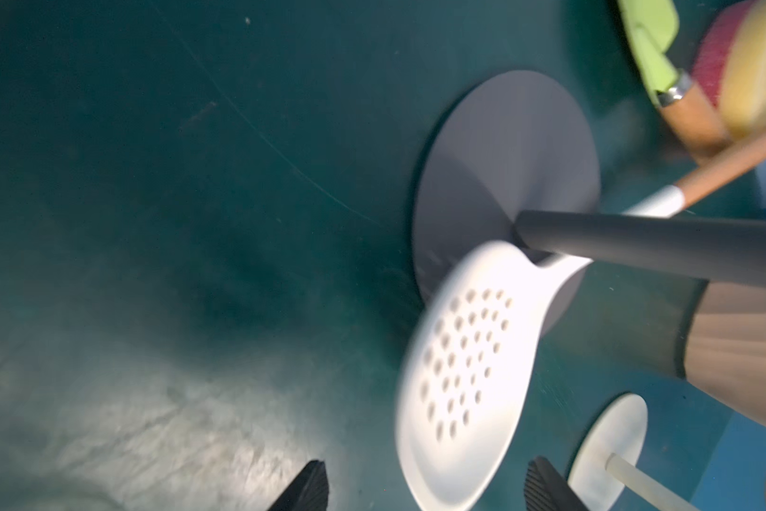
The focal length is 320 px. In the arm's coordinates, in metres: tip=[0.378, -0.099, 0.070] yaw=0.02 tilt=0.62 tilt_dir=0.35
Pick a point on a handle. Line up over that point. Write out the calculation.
Handle: pixel (691, 114)
Where the gripper would land: (354, 375)
Offset right in the picture ≈ 0.215 m
Offset up in the picture ≈ 0.116 m
Picture right, in the arm's axes = (cos(yaw), sin(yaw)) = (cos(0.02), sin(0.02)) = (1.000, 0.020)
Picture up, in the arm's axes = (-sin(yaw), cos(yaw)) = (-0.020, 1.000)
Move = offset right × picture right + offset up × picture up = 0.215 × (1.000, 0.020) + 0.116 × (-0.020, 1.000) = (0.213, 0.120) m
New position = tip + move = (0.378, -0.099) + (0.213, 0.120) = (0.591, 0.021) m
Length of the move = √(0.213² + 0.120²) = 0.244 m
Lined up to begin with (within 0.02 m)? 0.244 ≥ 0.02, so no
